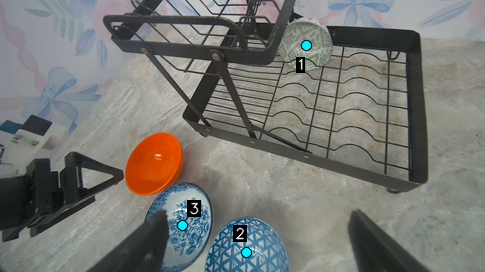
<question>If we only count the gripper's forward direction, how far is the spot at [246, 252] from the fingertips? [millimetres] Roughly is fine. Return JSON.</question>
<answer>{"value_mm": 114}</answer>
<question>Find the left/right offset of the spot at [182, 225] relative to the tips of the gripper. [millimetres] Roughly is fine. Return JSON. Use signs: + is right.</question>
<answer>{"right_mm": -130}</answer>
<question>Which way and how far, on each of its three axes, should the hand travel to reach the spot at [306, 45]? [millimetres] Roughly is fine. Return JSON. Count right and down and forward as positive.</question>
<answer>{"right_mm": 112, "down_mm": -23, "forward_mm": 381}</answer>
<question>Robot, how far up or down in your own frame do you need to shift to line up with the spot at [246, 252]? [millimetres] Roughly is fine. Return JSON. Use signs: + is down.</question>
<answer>{"down_mm": 229}</answer>
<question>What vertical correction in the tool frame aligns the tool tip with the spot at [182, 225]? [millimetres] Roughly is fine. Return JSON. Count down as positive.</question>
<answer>{"down_mm": 231}</answer>
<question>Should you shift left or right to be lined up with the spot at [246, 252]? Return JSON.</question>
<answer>{"value": "left"}</answer>
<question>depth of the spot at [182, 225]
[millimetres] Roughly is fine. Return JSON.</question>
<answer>{"value_mm": 338}</answer>
